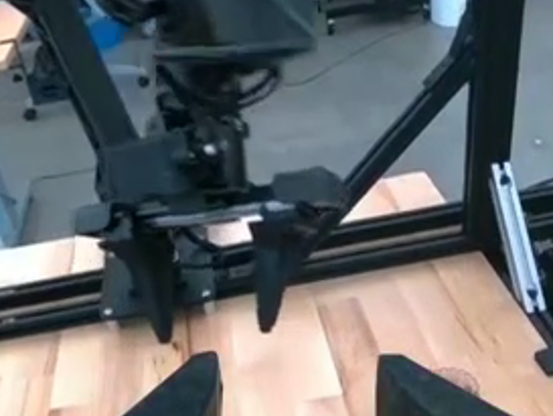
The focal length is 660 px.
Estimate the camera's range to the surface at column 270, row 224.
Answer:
The depth is 16.1 in.
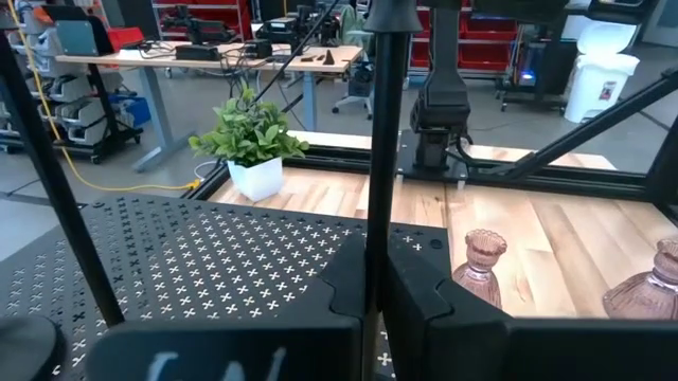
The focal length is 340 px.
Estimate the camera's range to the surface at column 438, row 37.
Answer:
The depth is 21.4 in.
